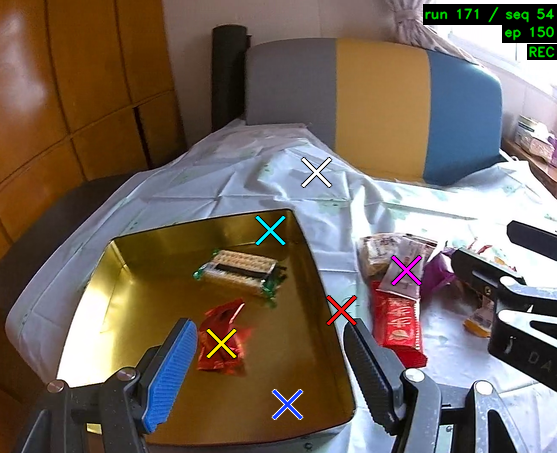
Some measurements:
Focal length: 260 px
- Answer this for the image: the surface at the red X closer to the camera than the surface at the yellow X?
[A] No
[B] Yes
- [A] No
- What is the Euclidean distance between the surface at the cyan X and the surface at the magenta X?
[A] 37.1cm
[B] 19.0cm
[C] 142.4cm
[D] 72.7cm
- [B] 19.0cm
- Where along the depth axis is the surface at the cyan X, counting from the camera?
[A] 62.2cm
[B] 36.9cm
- [B] 36.9cm
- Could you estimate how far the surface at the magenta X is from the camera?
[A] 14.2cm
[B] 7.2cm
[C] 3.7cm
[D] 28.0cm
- [D] 28.0cm
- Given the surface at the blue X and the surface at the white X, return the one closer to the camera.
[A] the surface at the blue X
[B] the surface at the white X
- [A] the surface at the blue X
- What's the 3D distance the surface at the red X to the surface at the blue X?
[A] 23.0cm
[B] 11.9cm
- [B] 11.9cm
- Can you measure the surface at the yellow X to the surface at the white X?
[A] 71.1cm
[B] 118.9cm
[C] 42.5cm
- [C] 42.5cm
